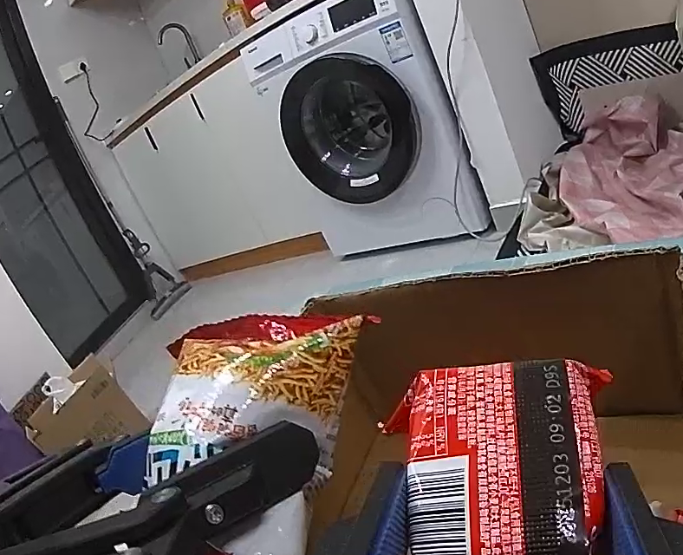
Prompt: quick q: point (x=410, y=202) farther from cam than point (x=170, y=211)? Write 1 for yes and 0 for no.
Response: 0

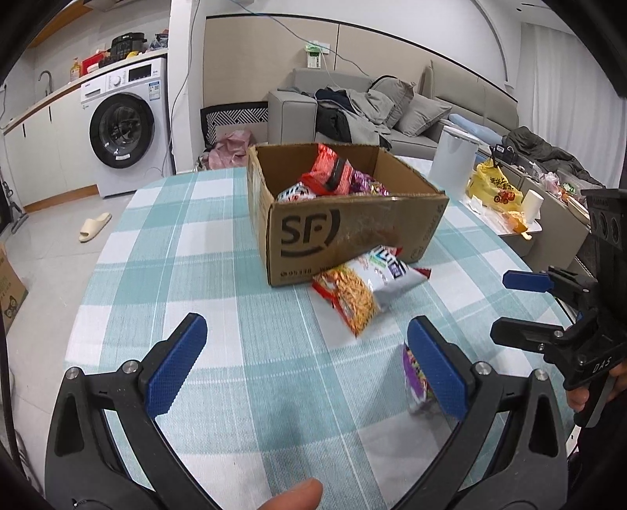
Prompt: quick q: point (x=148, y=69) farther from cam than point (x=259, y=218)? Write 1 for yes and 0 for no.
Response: 1

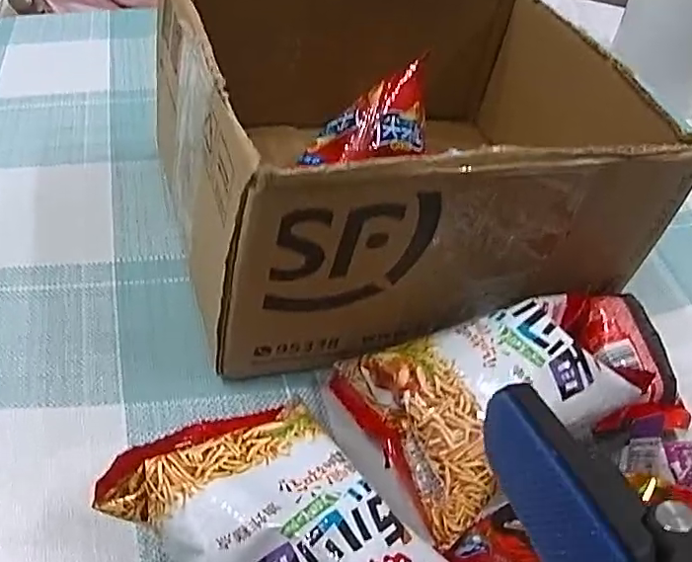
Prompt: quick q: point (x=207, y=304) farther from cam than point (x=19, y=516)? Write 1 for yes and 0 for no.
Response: 1

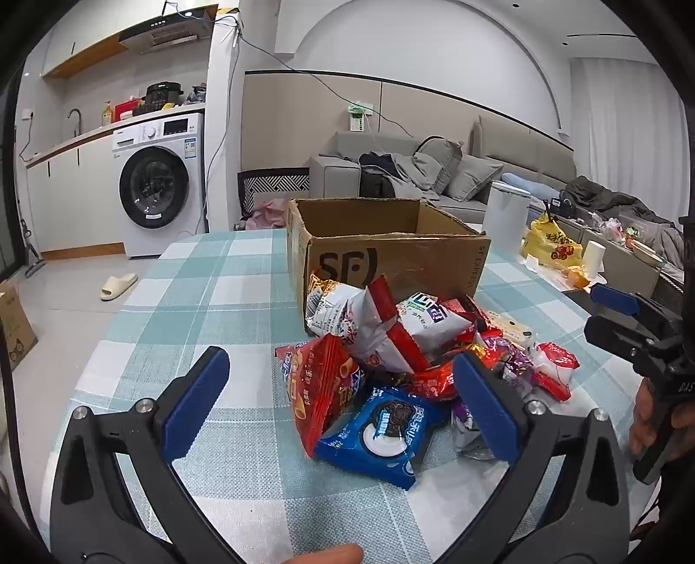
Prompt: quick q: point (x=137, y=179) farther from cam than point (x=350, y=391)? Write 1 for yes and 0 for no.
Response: 1

